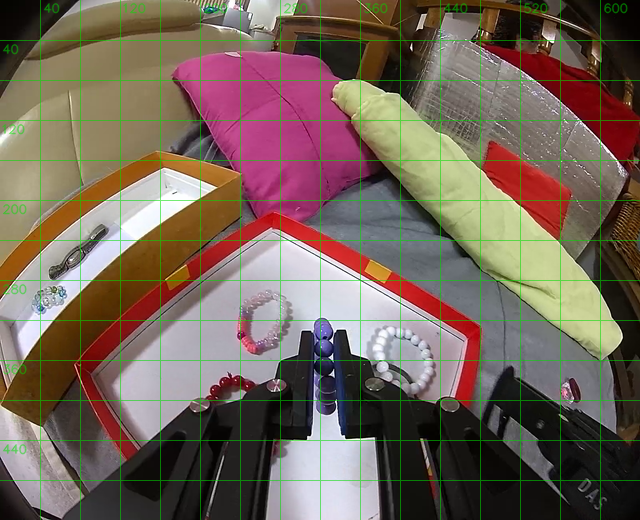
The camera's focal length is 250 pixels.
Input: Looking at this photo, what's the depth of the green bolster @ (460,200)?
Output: 32.6 centimetres.
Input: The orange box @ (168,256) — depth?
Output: 21.0 centimetres.
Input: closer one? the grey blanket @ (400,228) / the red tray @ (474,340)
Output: The red tray.
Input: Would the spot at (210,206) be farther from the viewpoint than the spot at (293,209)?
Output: No.
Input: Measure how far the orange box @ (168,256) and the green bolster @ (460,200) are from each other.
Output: 39.9 centimetres.
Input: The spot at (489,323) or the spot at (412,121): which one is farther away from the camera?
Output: The spot at (412,121).
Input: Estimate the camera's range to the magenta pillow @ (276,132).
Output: 29.4 centimetres.
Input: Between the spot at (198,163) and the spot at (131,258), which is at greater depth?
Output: The spot at (198,163).
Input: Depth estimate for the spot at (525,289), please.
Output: 33.5 centimetres.
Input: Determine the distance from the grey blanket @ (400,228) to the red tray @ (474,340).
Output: 19.1 centimetres.
